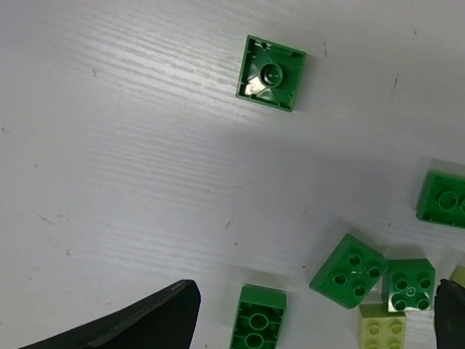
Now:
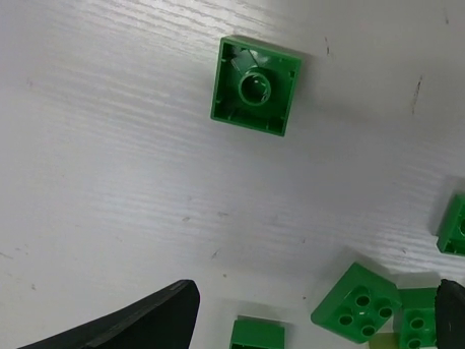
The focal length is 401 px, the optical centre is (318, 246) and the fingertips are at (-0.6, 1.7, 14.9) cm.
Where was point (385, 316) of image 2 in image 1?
[374, 277]
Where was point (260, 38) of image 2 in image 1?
[274, 38]
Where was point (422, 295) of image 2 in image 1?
[406, 263]
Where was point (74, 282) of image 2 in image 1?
[104, 248]
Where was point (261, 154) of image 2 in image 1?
[272, 133]
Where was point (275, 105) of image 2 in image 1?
[285, 90]
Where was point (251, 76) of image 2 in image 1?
[268, 64]
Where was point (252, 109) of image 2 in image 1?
[268, 91]
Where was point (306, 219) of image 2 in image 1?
[306, 193]
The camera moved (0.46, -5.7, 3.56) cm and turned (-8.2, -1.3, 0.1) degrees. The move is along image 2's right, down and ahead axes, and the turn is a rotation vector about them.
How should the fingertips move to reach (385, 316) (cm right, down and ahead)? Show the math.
Same point in image 1: (374, 277)
Lens distortion: small
Corrected for the turn = (374, 277) rotated by (8.2, 1.3, -0.1) degrees = (383, 219)
Shift in y = 219 − 316 = -97 px
Pixels from centre = 219 − 246 = -27 px
Depth = (focal length × move down − pixels from centre × move ahead) ÷ shift = (401 × (-5.7) − (-27) × 3.56) ÷ (-97) = (-2285.7 − (-96.12)) ÷ (-97) = -2189.58 ÷ (-97) = 22.6 cm
Right of the camera = (x − centre x) × depth ÷ focal length = (385 − 318) × 22.6 ÷ 401 = 3.8 cm
Down from the camera = (y − centre y) × depth ÷ focal length = (316 − 246) × 22.6 ÷ 401 = 3.9 cm
Offset = (right, down, depth) − fingertips = (3.8, 3.9, 22.6) − (-0.6, 1.7, 14.9) = (4.4, 2.2, 7.7) cm
If I closed now, would that point be between the fingertips? no
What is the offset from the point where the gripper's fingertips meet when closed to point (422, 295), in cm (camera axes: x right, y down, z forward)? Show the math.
Same point in image 1: (406, 263)
Lens distortion: small
Corrected for the turn = (406, 263) rotated by (8.2, 1.3, -0.1) degrees = (416, 205)
Shift in y = 205 − 295 = -90 px
Pixels from centre = 205 − 246 = -41 px
Depth = (focal length × move down − pixels from centre × move ahead) ÷ shift = (401 × (-5.7) − (-41) × 3.56) ÷ (-90) = (-2285.7 − (-145.96)) ÷ (-90) = -2139.74 ÷ (-90) = 23.8 cm
Right of the camera = (x − centre x) × depth ÷ focal length = (422 − 318) × 23.8 ÷ 401 = 6.2 cm
Down from the camera = (y − centre y) × depth ÷ focal length = (295 − 246) × 23.8 ÷ 401 = 2.9 cm
Offset = (right, down, depth) − fingertips = (6.2, 2.9, 23.8) − (-0.6, 1.7, 14.9) = (6.8, 1.2, 8.9) cm
If I closed now, would that point be between the fingertips? no
